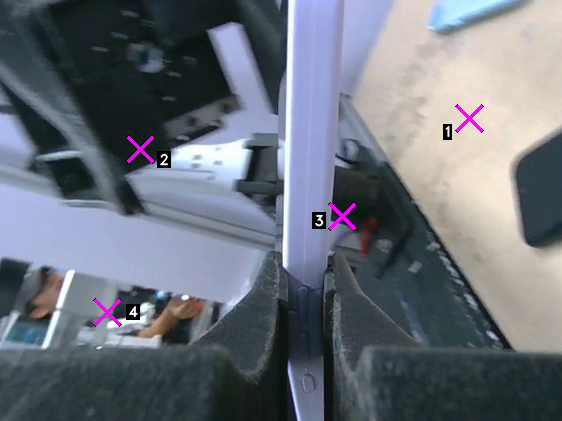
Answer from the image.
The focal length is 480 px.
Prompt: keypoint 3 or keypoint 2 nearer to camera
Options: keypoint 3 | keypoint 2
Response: keypoint 2

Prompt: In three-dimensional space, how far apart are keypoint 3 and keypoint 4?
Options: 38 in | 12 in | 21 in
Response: 38 in

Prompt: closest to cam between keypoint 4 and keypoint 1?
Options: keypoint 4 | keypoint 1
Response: keypoint 1

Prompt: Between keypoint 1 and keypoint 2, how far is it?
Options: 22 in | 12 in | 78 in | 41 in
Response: 12 in

